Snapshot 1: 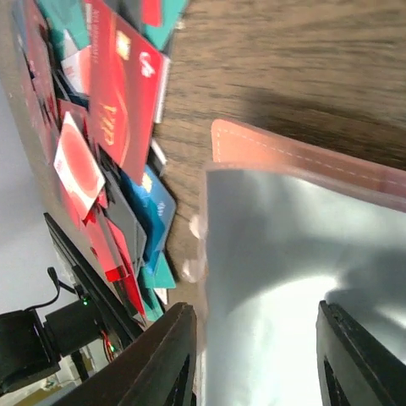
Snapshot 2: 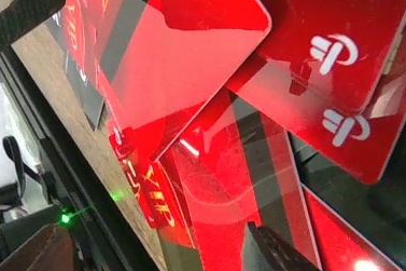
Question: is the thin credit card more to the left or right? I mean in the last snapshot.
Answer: right

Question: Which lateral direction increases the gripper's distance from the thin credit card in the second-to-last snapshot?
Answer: right

